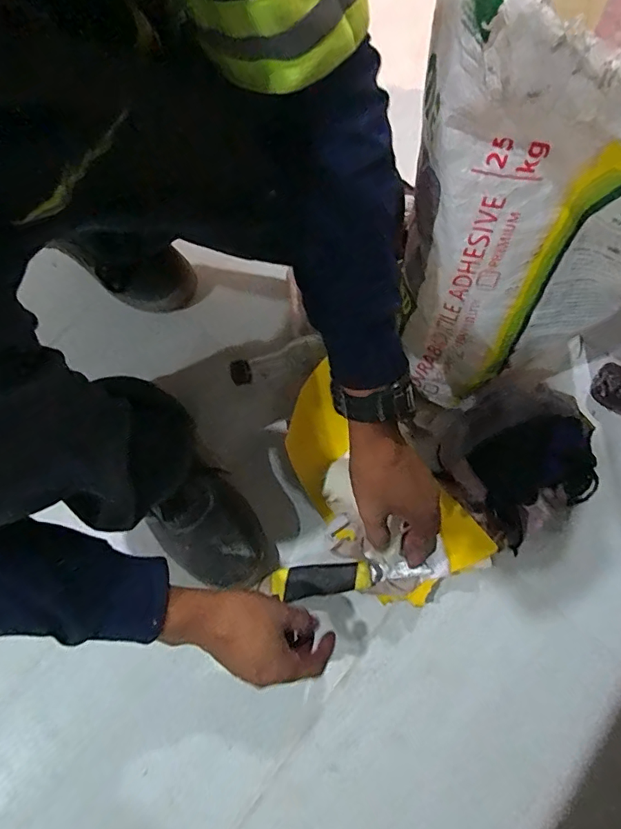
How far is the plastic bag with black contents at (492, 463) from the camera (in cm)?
62.1
